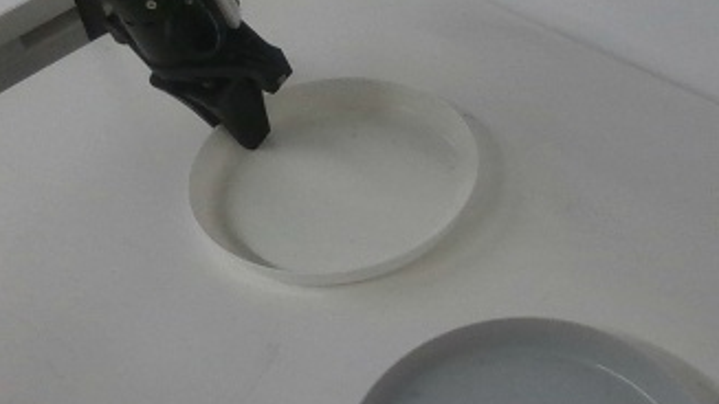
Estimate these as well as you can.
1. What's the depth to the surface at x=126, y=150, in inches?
27.9 inches
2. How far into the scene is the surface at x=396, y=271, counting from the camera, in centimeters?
60.3 centimeters
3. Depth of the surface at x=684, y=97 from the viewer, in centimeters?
69.5 centimeters
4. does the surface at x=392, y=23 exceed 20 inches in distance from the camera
Yes
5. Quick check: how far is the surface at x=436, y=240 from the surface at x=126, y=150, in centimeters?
24.3 centimeters
